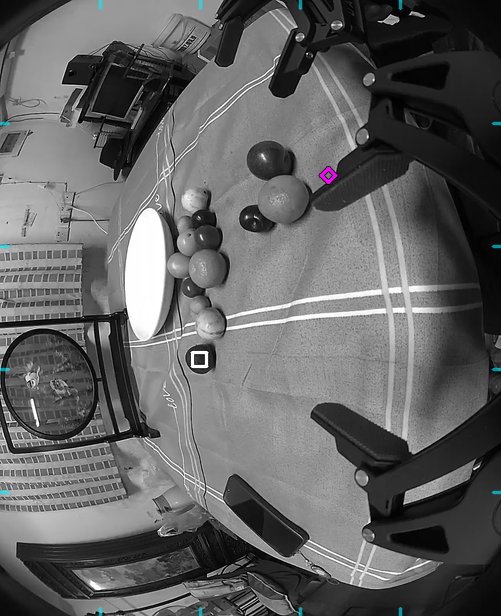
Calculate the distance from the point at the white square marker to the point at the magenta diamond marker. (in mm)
248

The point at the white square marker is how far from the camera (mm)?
290

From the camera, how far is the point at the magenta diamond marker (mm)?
165

